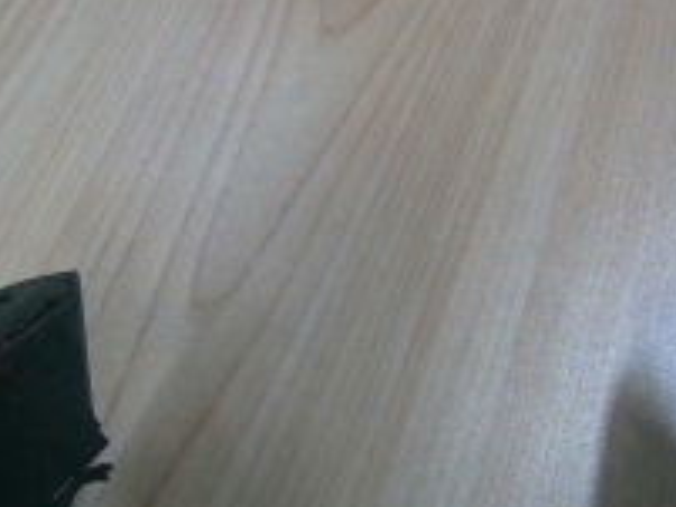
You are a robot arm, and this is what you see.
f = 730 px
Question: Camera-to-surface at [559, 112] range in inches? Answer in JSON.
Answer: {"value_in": 5.1}

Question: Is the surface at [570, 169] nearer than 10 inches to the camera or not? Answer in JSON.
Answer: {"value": true}

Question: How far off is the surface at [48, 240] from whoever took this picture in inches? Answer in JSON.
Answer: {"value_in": 4.8}

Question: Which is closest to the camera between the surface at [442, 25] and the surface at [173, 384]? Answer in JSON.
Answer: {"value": "surface at [173, 384]"}

